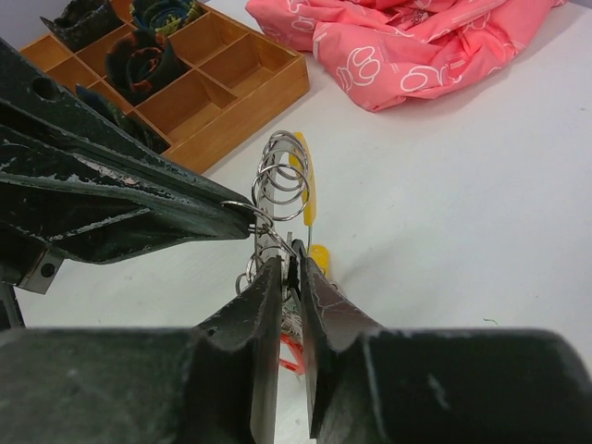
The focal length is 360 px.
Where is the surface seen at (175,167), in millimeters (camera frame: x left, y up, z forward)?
(42, 19, 125)

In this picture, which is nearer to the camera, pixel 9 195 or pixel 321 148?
pixel 9 195

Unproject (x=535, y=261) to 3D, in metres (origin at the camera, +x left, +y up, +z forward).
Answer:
(-0.190, -0.030, 0.284)

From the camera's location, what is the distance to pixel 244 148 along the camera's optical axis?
395 mm

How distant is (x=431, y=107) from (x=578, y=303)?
0.748 feet

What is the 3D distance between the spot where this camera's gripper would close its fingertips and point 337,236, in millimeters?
177

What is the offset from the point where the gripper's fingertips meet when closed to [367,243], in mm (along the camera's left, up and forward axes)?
(-64, -1, 165)

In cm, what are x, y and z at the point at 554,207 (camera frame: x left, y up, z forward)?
(-22.1, 1.3, 30.5)

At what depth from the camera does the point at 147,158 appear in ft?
0.40

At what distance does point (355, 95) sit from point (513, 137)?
16.3 centimetres

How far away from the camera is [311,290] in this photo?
0.342 feet

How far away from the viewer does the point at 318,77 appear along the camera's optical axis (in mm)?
437

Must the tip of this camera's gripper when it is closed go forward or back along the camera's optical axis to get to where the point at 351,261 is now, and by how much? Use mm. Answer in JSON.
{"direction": "forward", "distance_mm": 159}

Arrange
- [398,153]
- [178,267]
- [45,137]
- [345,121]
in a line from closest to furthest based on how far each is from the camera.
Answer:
[45,137]
[178,267]
[398,153]
[345,121]

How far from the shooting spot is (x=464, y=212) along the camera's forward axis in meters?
0.32

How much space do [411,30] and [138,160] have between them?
0.39 meters

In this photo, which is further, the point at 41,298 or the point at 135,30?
the point at 135,30

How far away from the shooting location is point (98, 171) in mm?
115

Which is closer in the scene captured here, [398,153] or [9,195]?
[9,195]

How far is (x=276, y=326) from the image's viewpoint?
0.10 meters

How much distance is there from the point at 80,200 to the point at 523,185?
0.34 metres

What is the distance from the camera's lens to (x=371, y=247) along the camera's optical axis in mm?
312

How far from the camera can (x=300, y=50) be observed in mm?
460

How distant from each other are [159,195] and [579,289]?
0.30 meters

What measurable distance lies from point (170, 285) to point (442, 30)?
1.248ft

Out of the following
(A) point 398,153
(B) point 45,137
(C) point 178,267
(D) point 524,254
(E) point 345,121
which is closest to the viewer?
(B) point 45,137

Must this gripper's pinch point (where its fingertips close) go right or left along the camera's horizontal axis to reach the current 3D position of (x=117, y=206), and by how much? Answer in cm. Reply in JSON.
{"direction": "left", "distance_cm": 6.3}
